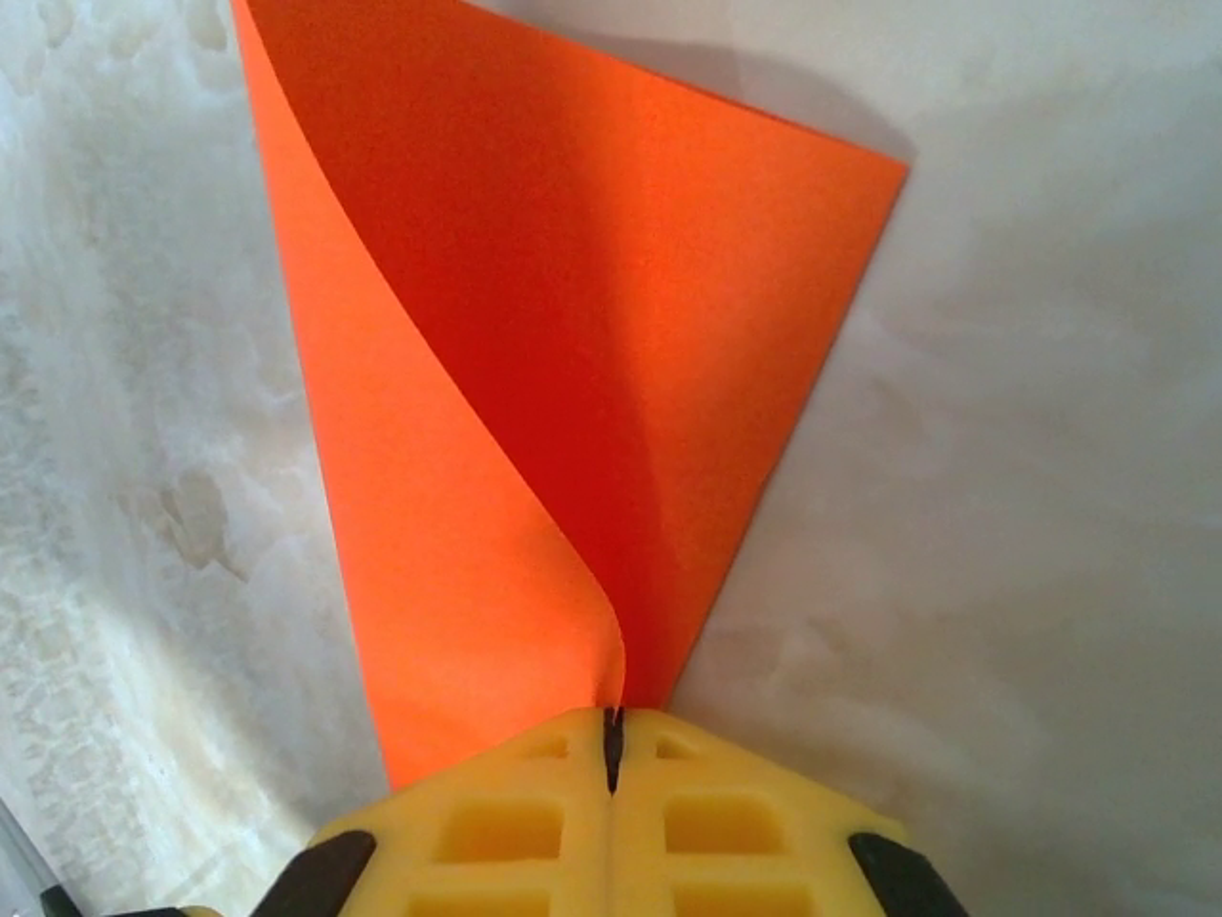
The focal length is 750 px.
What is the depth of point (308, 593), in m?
0.155
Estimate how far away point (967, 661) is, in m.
0.071
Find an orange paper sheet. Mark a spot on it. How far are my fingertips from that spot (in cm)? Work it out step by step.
Where the fingertips would meet: at (616, 750), depth ≈ 9.3 cm
Orange paper sheet: at (575, 272), depth ≈ 8.5 cm
Ahead = object depth − fingertip depth = 8.5 − 9.3 = -0.8 cm
Right of the fingertips ≈ -0.5 cm
Down from the fingertips ≈ -5.7 cm
Distance = √(ahead² + right² + down²) = √((-0.8)² + (-0.5)² + (-5.7)²) = 5.8 cm
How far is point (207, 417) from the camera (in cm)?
16.8
